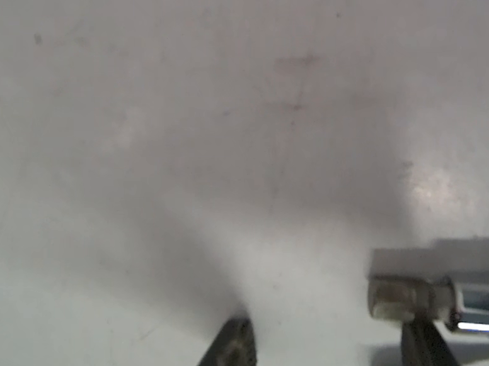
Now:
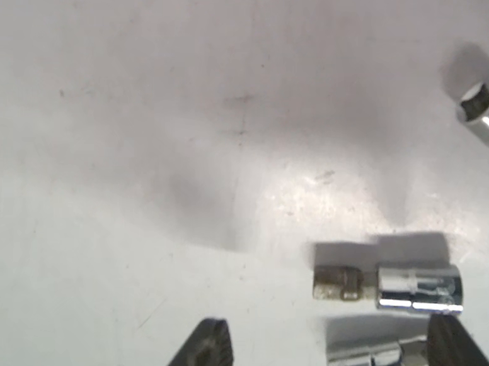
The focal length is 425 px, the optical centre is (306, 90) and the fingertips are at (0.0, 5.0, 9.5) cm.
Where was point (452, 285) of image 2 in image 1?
out of view
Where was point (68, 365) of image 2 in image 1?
out of view
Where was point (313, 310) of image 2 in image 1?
[361, 326]
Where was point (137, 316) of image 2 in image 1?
[138, 326]
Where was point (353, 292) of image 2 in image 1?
[422, 312]
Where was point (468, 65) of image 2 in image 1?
out of view
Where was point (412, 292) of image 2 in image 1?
out of view
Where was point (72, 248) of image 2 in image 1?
[53, 247]
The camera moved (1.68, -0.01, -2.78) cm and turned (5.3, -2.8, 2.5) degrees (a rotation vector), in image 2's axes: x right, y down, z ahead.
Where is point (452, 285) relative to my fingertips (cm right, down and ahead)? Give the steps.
Same point in image 1: out of view, so can't triangulate
Estimated depth ≈ 10.7 cm
Right of the camera ≈ 3.7 cm
Down from the camera ≈ 4.6 cm
From the fingertips = (right, down, depth) − fingertips = (3.7, 4.6, 10.7) − (0.0, 5.0, 9.5) = (3.7, -0.4, 1.2) cm
Would the fingertips close on that exact spot? maybe
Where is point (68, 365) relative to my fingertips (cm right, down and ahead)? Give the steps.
Same point in image 1: out of view, so can't triangulate
Estimated depth ≈ 12.3 cm
Right of the camera ≈ -6.9 cm
Down from the camera ≈ 7.5 cm
From the fingertips = (right, down, depth) − fingertips = (-6.9, 7.5, 12.3) − (0.0, 5.0, 9.5) = (-6.9, 2.5, 2.8) cm
Would the fingertips close on that exact spot? no
